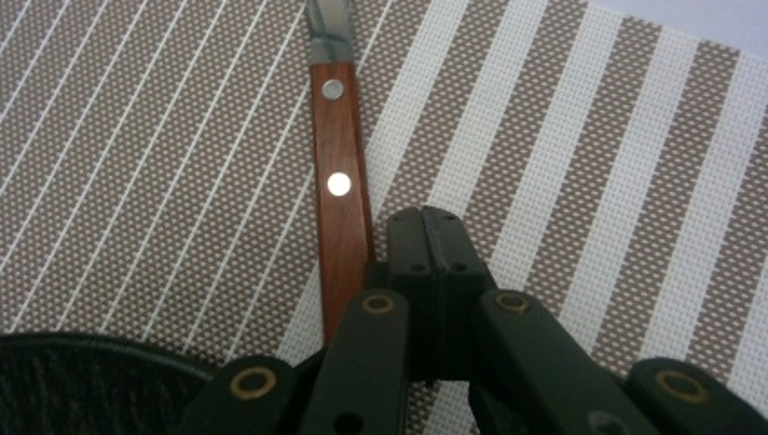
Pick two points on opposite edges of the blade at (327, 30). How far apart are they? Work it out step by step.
True size ≈ 1.2 cm
Edge pixels: (310, 32), (349, 29)
Size in the image = sqrt((349 - 310)^2 + (32 - 29)^2) = 39 px
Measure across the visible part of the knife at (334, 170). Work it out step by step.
True size ≈ 1.3 cm
Edge pixels: (316, 172), (364, 169)
Size in the image = sqrt((364 - 316)^2 + (172 - 169)^2) = 48 px
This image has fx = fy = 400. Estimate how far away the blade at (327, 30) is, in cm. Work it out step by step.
Distance from the camera = focal length * true size / size in the image = 400 * 1.2 / 39 = 12.3 cm
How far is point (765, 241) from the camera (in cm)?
10.7
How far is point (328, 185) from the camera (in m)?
0.106
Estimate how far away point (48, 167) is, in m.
0.122
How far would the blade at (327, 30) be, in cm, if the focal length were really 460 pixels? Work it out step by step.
Distance from the camera = focal length * true size / size in the image = 460 * 1.2 / 39 = 14.2 cm
